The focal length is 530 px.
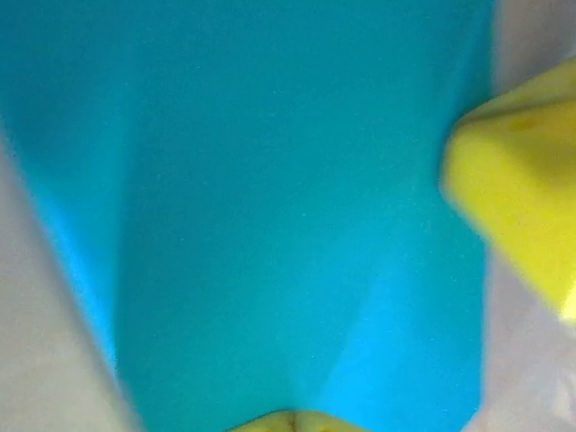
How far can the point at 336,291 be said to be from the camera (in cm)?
9.4

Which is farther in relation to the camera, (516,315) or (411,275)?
(516,315)

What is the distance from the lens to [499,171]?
9.8 cm

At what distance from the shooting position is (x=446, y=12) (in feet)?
0.31

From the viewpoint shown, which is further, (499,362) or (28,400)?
(499,362)

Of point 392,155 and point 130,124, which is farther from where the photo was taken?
point 392,155

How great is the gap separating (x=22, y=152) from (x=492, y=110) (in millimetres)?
90

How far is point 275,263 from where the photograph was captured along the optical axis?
8.1cm

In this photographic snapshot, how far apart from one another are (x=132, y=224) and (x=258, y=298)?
26 mm

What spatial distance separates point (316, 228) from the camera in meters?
0.09

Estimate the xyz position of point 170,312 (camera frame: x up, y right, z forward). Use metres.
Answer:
(-0.013, -0.016, 0.070)

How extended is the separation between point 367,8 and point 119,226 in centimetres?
4.9

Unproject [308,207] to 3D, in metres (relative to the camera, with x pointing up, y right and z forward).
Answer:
(0.001, 0.003, 0.083)

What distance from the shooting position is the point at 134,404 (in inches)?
2.76

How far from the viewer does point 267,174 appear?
0.246 ft

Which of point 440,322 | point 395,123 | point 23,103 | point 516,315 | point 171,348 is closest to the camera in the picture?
point 23,103

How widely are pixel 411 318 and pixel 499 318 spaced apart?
0.06m

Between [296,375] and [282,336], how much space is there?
10 mm

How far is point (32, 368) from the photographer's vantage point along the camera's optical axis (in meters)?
0.06

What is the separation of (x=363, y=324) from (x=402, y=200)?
25 mm

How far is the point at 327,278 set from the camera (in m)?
0.09

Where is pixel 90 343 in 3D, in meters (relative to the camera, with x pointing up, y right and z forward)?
(-0.016, -0.024, 0.063)

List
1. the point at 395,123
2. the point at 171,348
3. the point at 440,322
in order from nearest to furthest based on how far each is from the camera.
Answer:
the point at 171,348, the point at 395,123, the point at 440,322
